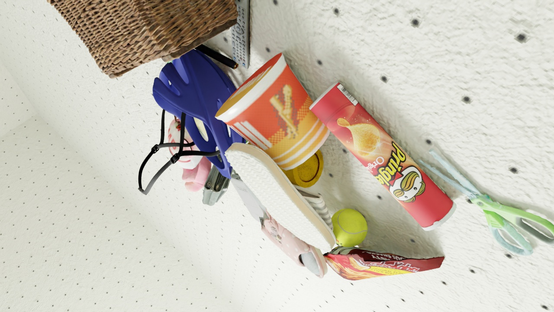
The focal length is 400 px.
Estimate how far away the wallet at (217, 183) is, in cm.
94.1
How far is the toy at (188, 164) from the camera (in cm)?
93.9
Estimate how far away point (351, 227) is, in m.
0.65
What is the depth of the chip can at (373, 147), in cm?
50.5
